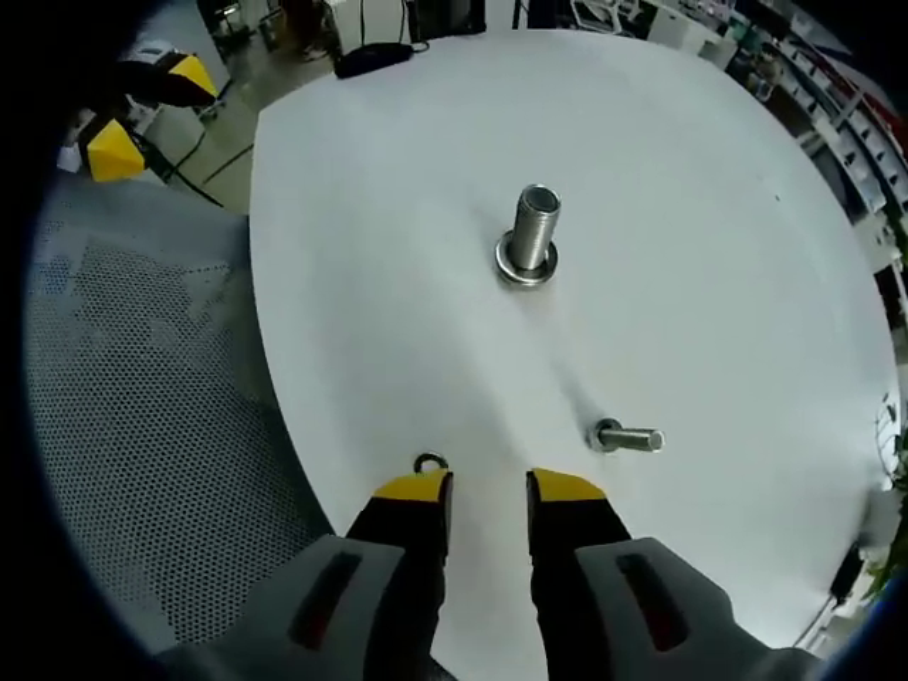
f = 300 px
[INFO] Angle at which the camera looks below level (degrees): 75 degrees
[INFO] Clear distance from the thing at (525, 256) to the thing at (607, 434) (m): 0.08 m
